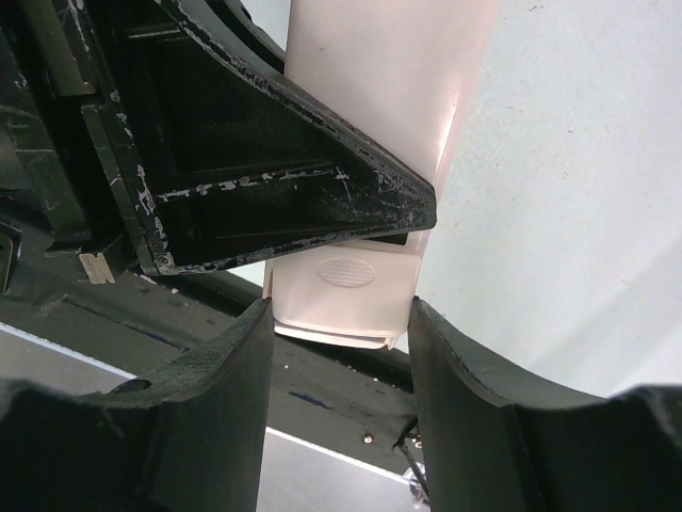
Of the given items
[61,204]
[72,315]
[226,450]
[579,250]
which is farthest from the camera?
[72,315]

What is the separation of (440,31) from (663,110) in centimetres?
27.6

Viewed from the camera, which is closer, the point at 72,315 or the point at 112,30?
the point at 112,30

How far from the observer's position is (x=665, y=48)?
0.274 m

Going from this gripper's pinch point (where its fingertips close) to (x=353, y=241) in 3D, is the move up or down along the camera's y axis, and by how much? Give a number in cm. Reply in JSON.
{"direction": "up", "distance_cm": 2.3}

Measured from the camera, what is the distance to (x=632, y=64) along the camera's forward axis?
27.9cm

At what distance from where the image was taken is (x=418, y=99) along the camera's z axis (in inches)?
4.57

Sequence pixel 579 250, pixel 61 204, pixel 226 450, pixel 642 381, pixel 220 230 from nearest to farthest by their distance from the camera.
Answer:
pixel 226 450 → pixel 61 204 → pixel 220 230 → pixel 579 250 → pixel 642 381

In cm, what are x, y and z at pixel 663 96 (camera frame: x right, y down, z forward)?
(22.2, -11.3, 28.8)

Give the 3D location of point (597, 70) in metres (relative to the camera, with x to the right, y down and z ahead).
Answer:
(0.172, -0.128, 0.282)

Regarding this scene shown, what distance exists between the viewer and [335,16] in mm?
108

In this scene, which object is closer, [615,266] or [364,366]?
[615,266]

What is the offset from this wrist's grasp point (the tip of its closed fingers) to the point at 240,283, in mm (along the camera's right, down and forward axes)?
(-94, 5, 227)

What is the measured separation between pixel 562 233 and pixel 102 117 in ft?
1.112

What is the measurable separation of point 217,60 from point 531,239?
1.010 ft

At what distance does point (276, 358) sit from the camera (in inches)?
16.19

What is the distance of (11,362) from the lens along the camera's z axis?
0.421 meters

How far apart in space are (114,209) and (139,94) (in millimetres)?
32

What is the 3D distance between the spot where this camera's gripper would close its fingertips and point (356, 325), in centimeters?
0.9

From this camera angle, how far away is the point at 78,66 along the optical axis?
9.3cm

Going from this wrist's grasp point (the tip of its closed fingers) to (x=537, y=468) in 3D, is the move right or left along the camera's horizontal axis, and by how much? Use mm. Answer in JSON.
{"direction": "right", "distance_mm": 26}

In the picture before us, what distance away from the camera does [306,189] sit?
12.1 cm

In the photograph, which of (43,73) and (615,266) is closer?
(43,73)

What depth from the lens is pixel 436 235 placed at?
0.345 metres

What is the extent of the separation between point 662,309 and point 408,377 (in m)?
0.241

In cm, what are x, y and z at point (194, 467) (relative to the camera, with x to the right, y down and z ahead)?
(-2.4, 3.3, 6.5)

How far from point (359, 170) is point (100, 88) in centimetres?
6.6
